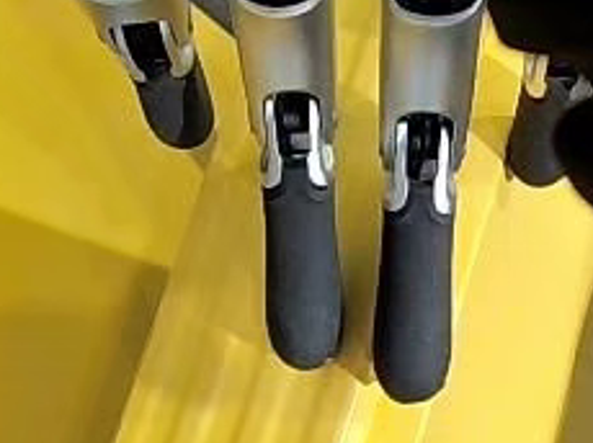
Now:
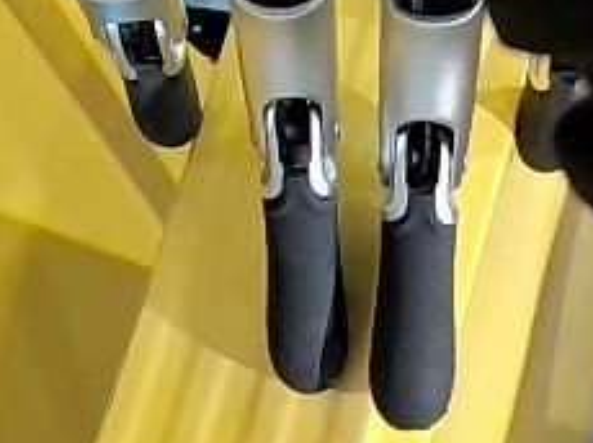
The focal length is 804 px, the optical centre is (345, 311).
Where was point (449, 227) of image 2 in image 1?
moved
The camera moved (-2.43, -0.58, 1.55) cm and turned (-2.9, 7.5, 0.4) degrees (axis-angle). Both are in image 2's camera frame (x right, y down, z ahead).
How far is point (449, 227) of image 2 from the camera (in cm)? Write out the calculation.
Match in image 1: it moved, so can't triangulate
Depth ≈ 12.4 cm
